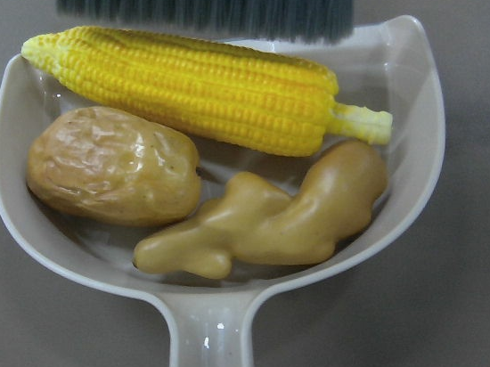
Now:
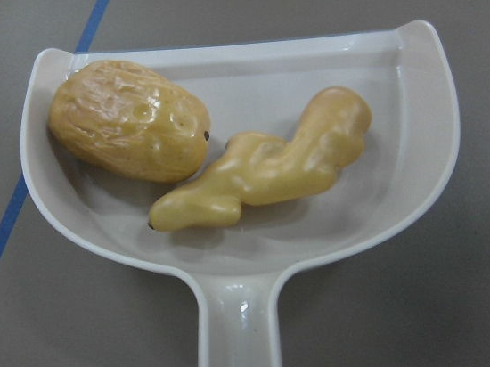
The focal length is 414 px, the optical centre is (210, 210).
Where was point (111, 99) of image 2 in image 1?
moved
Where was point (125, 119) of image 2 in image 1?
moved
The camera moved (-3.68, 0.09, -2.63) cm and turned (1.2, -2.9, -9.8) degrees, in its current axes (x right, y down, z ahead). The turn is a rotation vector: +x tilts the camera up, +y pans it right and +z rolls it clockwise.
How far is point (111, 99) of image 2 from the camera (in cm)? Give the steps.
Same point in image 1: it moved, so can't triangulate
Depth by eye ≈ 22.7 cm
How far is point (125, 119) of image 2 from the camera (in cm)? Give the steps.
Same point in image 1: it moved, so can't triangulate
Depth by eye ≈ 22.3 cm
